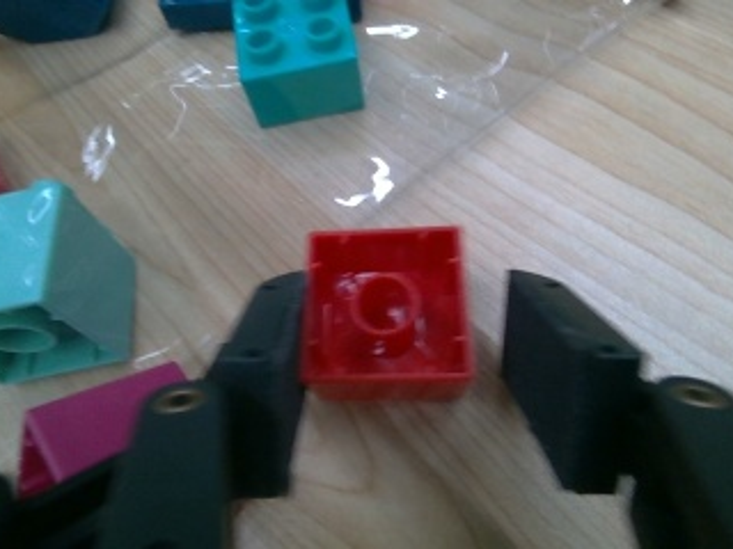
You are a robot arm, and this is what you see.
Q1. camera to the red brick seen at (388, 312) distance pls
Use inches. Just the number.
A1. 3.6

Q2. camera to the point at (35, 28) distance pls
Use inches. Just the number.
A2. 6.4

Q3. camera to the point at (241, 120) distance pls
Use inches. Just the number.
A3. 5.8

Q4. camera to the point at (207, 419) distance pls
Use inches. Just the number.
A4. 2.4

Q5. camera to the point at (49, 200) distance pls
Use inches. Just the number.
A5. 4.0

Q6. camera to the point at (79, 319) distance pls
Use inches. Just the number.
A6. 4.0

